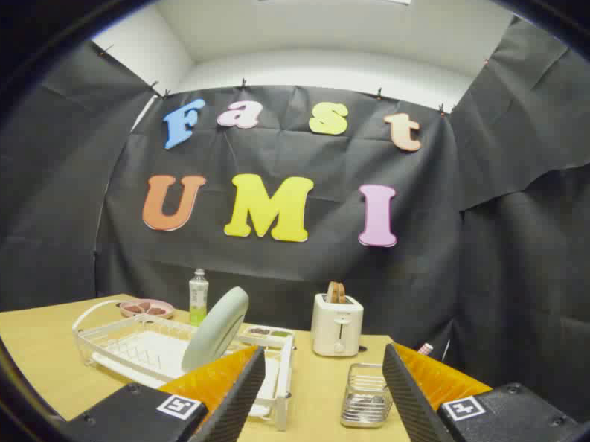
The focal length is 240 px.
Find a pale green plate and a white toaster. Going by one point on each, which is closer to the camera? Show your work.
Pale green plate: pixel (216, 329), depth ~ 30.0 cm
White toaster: pixel (336, 324), depth ~ 58.9 cm
Depths: 30.0 < 58.9
Closer: pale green plate
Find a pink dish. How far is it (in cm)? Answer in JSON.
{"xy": [146, 308], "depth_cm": 64.6}
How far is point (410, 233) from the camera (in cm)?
104.1
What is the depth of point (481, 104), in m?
0.725
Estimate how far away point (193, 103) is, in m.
0.914
